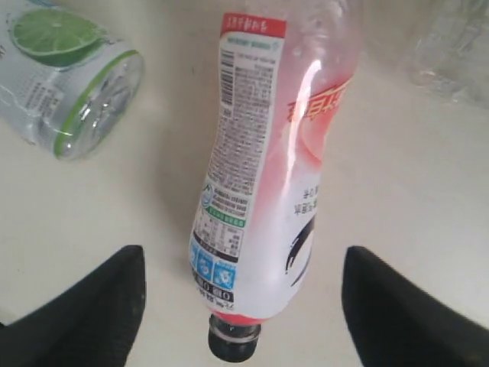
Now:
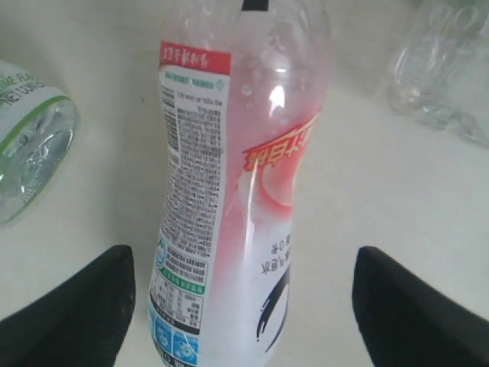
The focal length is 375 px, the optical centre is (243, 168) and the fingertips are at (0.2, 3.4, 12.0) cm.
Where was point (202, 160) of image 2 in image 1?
[252, 112]
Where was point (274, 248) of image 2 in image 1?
[305, 194]
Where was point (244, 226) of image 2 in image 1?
[282, 171]
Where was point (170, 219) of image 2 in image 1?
[218, 165]
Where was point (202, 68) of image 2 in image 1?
[262, 32]
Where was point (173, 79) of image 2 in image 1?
[235, 42]
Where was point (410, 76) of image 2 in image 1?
[428, 52]
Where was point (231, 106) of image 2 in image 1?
[282, 65]
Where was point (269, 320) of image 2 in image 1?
[296, 257]
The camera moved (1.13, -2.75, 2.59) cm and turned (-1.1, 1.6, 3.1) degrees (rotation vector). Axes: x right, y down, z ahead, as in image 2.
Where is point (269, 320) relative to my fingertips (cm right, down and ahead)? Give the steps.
In image 1: (296, 257)
Lens distortion: small
With the camera's turn undone = (296, 257) rotated by (1.1, -1.6, -3.1) degrees = (290, 246)
Disparity in y = 246 - 320 = -74 px
Pixels from centre = 246 - 168 = 78 px
Depth = (focal length × move down - pixels from centre × move ahead) / disparity = (375 × (-2.75) - 78 × 2.59) / (-74) = (-1031.25 - 202.02) / (-74) = -1233.27 / (-74) = 16.7 cm
Right of the camera = (x - centre x) × depth / focal length = (269 - 243) × 16.7 / 375 = 1.2 cm
Down from the camera = (y - centre y) × depth / focal length = (320 - 168) × 16.7 / 375 = 6.8 cm
From the fingertips = (right, down, depth) - fingertips = (1.2, 6.8, 16.7) - (0.2, 3.4, 12.0) = (1.0, 3.4, 4.7) cm
Is that point where the fingertips would close? no
